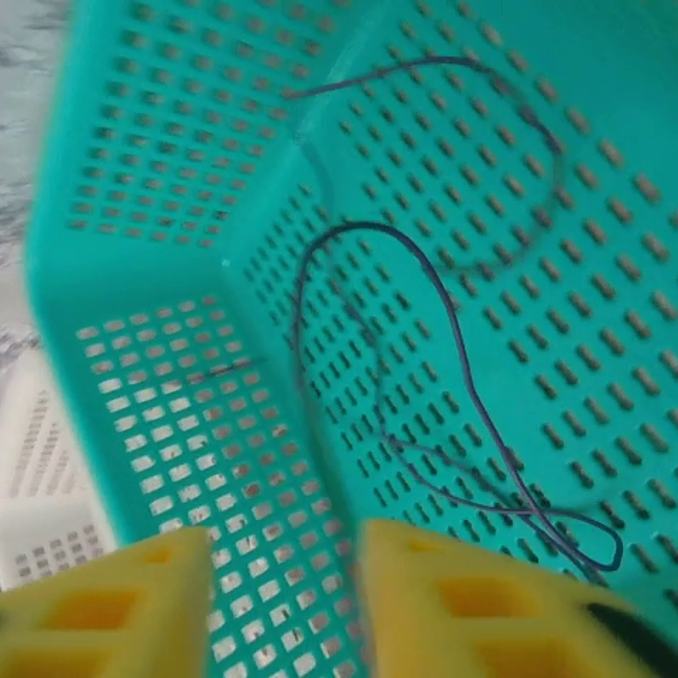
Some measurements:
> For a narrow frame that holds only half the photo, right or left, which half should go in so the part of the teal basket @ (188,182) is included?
Left
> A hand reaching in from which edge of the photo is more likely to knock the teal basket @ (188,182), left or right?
Left
